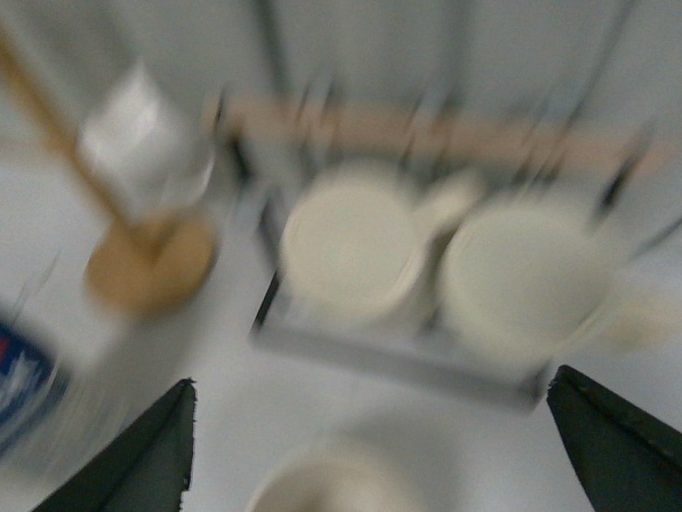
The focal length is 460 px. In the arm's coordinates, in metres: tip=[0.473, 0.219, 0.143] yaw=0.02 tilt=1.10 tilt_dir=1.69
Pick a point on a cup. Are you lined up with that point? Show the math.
Cup: pixel (337, 496)
Going straight down, the gripper lands at: (390, 503)
Error right in the picture: about -0.029 m
Error up in the picture: about 0.001 m
Picture right, in the arm's axes = (cos(yaw), sin(yaw)) = (cos(0.02), sin(0.02)) = (1.000, 0.020)
Picture up, in the arm's axes = (-sin(yaw), cos(yaw)) = (-0.020, 1.000)
Move = error right * picture right + error up * picture up = -0.029 * (1.000, 0.020) + 0.001 * (-0.020, 1.000) = (-0.029, 0.000) m
Goal = tip + move = (0.473, 0.219) + (-0.029, 0.000) = (0.444, 0.219) m
Length of the move = sqrt((-0.029)^2 + 0.000^2) = 0.029 m
Lined up (within 0.02 m)? 0.029 >= 0.02, so no
